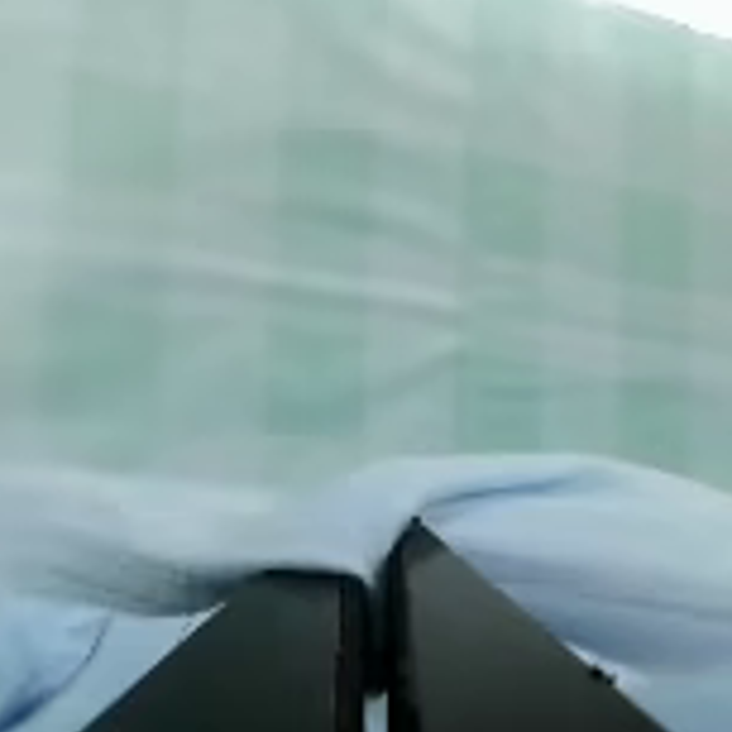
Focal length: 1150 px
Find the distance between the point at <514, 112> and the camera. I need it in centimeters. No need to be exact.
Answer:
47 cm.
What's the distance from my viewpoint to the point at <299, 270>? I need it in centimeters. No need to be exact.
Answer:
The depth is 42 cm.
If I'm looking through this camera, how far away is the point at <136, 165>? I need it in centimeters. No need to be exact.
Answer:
It's about 40 cm away.
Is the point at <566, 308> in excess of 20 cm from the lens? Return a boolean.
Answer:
true
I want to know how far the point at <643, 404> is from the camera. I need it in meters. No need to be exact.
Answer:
Approximately 0.48 m.
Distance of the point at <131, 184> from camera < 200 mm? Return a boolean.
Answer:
false
